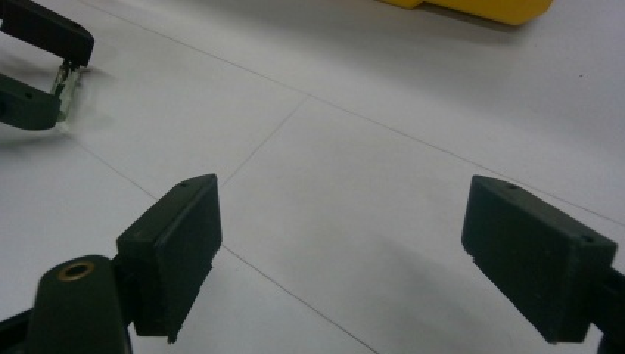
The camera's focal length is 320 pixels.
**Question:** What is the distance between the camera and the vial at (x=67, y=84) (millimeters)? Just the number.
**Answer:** 182

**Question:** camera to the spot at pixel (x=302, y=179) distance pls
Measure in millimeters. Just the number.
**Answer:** 149

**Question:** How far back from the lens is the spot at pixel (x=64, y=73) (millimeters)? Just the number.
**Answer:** 187

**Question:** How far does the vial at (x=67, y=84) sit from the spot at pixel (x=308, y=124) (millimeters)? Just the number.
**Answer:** 141

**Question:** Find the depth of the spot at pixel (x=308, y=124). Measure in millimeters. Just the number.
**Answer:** 169

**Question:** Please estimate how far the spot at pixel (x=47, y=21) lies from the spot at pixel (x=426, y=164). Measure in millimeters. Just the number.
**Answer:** 218

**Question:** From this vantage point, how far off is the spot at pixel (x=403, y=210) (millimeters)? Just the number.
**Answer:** 138

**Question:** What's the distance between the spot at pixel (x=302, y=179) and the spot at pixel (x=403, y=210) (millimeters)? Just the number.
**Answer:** 47

